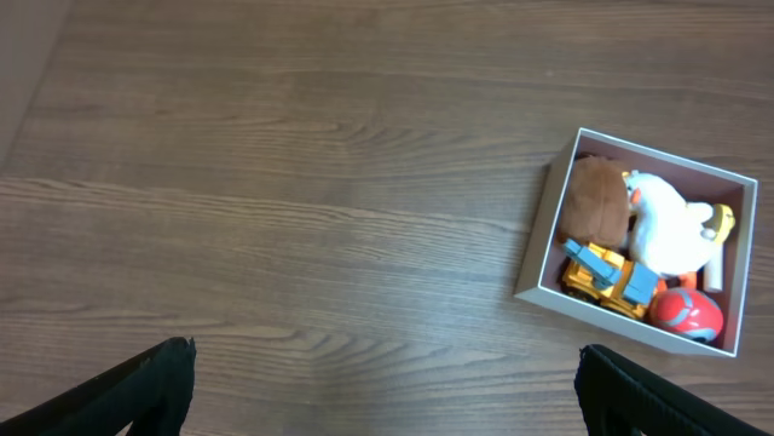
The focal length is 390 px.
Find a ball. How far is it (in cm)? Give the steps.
Location: (683, 313)
Edge pixels: (680, 334), (695, 289)
Apparent span = sqrt((695 - 680)^2 + (334 - 289)^2) = 47 px
Physical span ≈ 4.8 cm
Depth = focal length * physical span / apparent span = 390 * 4.8 / 47 = 39.8 cm
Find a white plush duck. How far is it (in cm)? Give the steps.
Location: (673, 247)
Edge pixels: (669, 184), (675, 275)
Apparent span = sqrt((675 - 669)^2 + (275 - 184)^2) = 91 px
Physical span ≈ 10.3 cm
Depth = focal length * physical span / apparent span = 390 * 10.3 / 91 = 44.1 cm
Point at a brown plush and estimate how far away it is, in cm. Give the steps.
Location: (595, 205)
Edge pixels: (589, 242), (606, 158)
Apparent span = sqrt((606 - 589)^2 + (242 - 158)^2) = 86 px
Physical span ≈ 9.7 cm
Depth = focal length * physical span / apparent span = 390 * 9.7 / 86 = 44.0 cm
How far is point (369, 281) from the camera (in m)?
0.487
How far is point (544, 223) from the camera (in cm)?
44.8
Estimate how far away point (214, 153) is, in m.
0.543
